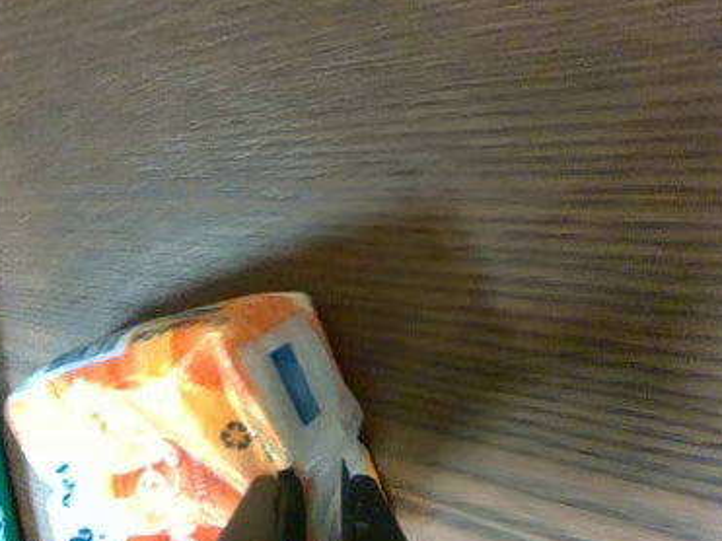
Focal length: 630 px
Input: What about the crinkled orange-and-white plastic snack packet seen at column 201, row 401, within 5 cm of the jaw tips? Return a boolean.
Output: True
